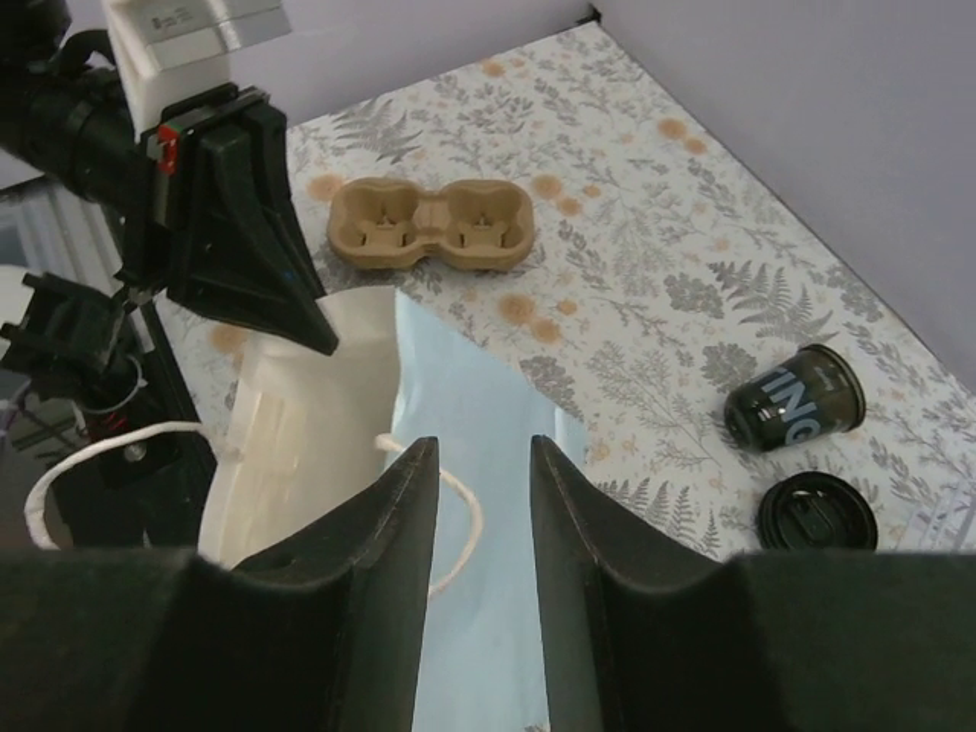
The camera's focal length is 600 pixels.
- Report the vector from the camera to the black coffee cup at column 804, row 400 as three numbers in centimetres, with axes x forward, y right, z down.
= 52.9, 28.1, 2.5
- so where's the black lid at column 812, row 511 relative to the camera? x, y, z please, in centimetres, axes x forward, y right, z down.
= 52.5, 28.6, 12.3
